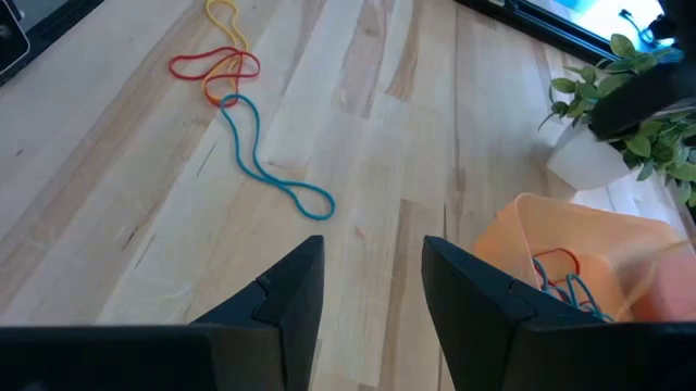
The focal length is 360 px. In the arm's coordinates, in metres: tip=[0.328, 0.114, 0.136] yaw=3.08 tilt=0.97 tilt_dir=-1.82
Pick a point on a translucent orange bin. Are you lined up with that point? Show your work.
Translucent orange bin: pixel (634, 254)
Going straight down, the gripper lands at: (303, 344)
Offset right in the picture ≈ 0.326 m
Offset up in the picture ≈ 0.097 m
Picture right, in the arm's axes = (cos(yaw), sin(yaw)) = (cos(3.08), sin(3.08)) = (-0.998, 0.062)
Picture up, in the arm's axes = (-sin(yaw), cos(yaw)) = (-0.062, -0.998)
Move = offset right · picture right + offset up · picture up = 0.326 · (-0.998, 0.062) + 0.097 · (-0.062, -0.998) = (-0.331, -0.077) m
New position = tip + move = (0.328, 0.114) + (-0.331, -0.077) = (-0.003, 0.037) m
Distance to move = √((-0.331)² + (-0.077)²) = 0.340 m
Lined up (within 0.02 m)? 0.340 ≥ 0.02, so no
